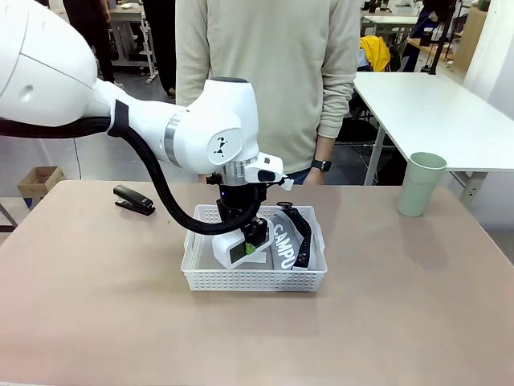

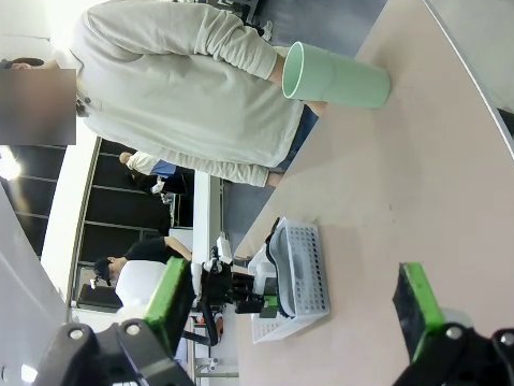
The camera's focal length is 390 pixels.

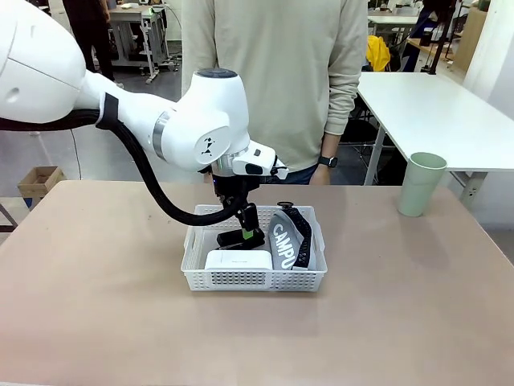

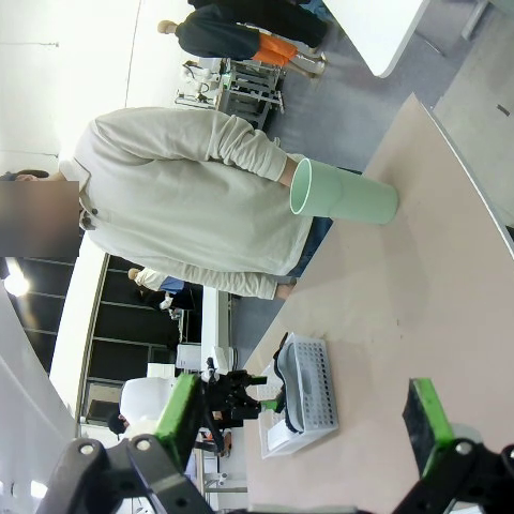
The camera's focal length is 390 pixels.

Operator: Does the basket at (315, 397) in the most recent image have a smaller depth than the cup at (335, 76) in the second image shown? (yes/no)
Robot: No.
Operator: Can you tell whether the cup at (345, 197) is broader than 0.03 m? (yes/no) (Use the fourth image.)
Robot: Yes.
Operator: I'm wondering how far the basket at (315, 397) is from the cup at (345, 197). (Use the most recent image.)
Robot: Approx. 0.377 m.
